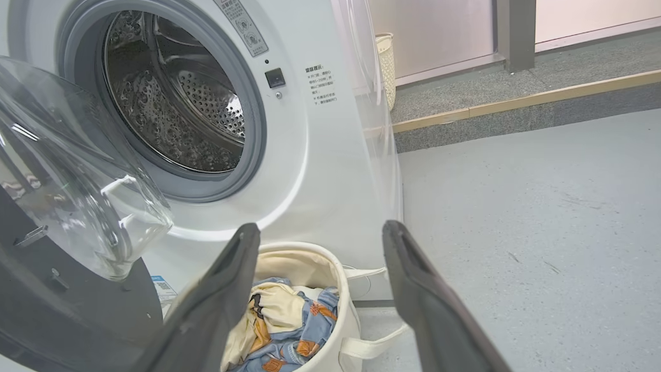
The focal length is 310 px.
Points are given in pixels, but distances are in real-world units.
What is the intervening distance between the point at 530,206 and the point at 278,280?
0.631 metres

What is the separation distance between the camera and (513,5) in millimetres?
1035

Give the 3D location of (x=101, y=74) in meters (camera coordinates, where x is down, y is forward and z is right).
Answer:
(-0.188, 0.510, -0.387)

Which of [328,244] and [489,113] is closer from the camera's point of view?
[328,244]

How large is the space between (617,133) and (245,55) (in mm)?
1061

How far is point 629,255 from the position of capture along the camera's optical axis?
59.2 centimetres

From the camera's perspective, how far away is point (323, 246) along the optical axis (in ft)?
1.833

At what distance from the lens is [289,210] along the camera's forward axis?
0.524m

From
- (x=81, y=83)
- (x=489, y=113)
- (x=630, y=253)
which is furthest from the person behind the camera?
(x=489, y=113)

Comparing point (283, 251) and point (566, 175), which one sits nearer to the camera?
point (283, 251)

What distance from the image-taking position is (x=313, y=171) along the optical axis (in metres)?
0.468

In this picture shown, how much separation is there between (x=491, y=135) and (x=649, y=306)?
671mm

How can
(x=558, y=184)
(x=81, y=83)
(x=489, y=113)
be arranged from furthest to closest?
(x=489, y=113)
(x=558, y=184)
(x=81, y=83)

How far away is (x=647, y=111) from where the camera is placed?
933 mm

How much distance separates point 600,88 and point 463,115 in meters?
0.385

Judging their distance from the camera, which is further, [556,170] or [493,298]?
[556,170]

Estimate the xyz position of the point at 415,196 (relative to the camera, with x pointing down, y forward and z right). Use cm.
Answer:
(3.2, 93.3, 25.0)

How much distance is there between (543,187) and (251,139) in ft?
2.485

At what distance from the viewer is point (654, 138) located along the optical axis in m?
0.837

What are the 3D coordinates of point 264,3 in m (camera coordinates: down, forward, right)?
(-0.205, 0.348, -0.075)

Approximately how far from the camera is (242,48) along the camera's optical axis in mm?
397

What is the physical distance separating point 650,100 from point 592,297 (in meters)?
0.753

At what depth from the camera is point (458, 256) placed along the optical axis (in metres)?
0.711
